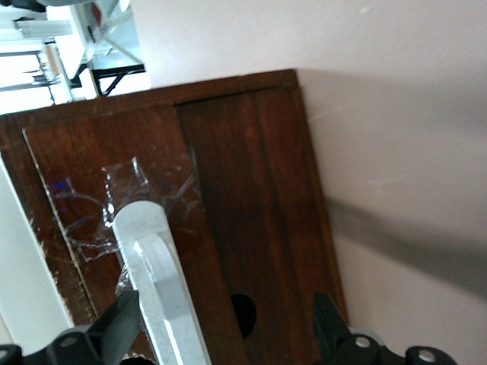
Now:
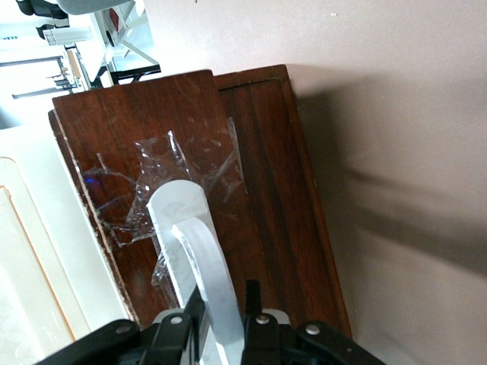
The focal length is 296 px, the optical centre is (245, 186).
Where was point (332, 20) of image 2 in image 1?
[363, 17]
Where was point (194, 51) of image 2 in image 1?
[185, 50]
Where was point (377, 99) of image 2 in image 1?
[417, 115]
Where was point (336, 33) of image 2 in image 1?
[367, 32]
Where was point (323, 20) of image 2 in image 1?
[350, 17]
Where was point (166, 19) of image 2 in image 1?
[153, 13]
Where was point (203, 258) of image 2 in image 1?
moved
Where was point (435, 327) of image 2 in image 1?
out of view
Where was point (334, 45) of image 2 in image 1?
[363, 47]
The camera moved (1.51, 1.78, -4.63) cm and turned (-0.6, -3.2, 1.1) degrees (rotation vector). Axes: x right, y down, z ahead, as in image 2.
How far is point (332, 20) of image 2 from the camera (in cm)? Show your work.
Same point in image 1: (363, 17)
Lens distortion: small
Without the rotation = (363, 17) rotated by (0.6, 3.2, -1.1) degrees = (380, 6)
Disparity in x = 380 − 332 = 48 px
Pixels from centre = 380 − 245 = 135 px
Depth = (focal length × move right − pixels from centre × move ahead) ÷ disparity = (296 × 1.51 − 135 × (-4.63)) ÷ 48 = (446.96 − (-625.05)) ÷ 48 = 1072.01 ÷ 48 = 22.3 cm
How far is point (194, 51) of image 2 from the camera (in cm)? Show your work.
Same point in image 1: (185, 50)
Lens distortion: small
Without the rotation = (185, 50) rotated by (0.6, 3.2, -1.1) degrees = (199, 49)
Disparity in x = 199 − 194 = 5 px, too small to triangulate
Estimated depth ≈ 45.8 cm
